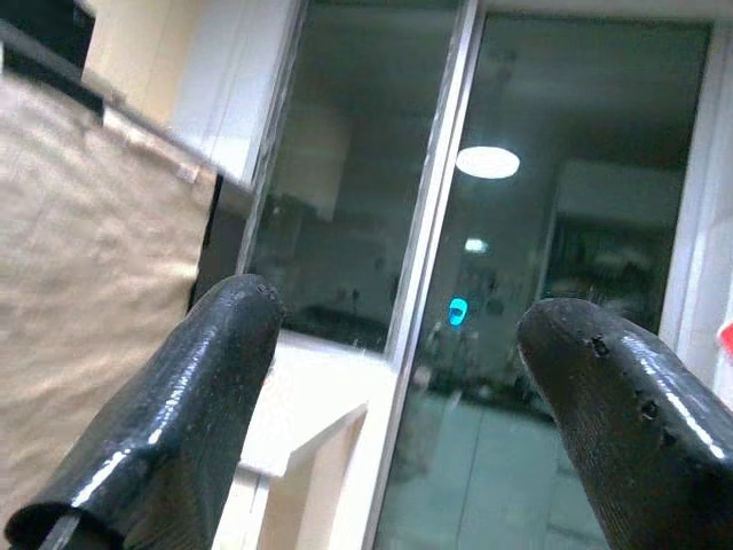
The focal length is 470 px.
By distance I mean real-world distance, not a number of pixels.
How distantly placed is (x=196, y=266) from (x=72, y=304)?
0.140 metres

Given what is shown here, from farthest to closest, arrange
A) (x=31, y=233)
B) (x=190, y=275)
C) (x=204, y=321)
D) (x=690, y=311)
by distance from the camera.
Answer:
1. (x=690, y=311)
2. (x=190, y=275)
3. (x=31, y=233)
4. (x=204, y=321)

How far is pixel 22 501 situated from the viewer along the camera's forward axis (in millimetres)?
303

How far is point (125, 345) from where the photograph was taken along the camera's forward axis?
1.212ft

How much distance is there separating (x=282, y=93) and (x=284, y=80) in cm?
3.5

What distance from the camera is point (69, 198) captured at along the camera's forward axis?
0.295 m

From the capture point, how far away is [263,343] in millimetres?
86

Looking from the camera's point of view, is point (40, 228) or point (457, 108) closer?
point (40, 228)

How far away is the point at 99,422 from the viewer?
6.3cm

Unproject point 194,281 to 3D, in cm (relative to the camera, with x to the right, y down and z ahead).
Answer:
(-16.8, 1.1, 44.6)

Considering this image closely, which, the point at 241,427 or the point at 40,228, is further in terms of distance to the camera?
the point at 40,228

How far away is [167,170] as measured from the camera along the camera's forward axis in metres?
0.381

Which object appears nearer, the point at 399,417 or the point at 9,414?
the point at 9,414

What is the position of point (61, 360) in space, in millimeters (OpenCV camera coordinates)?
(-207, 61, 312)

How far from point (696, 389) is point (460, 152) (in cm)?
119.0

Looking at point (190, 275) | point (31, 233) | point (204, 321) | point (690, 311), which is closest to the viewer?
point (204, 321)

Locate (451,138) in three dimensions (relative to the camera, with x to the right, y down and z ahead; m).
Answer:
(0.209, -0.333, 1.181)

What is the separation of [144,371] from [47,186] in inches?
10.67

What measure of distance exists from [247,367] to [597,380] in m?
0.055

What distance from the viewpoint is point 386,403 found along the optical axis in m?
1.099

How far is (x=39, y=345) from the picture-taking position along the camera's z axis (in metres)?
0.295

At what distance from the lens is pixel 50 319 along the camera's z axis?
29.8 cm

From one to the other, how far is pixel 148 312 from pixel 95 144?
0.470 feet
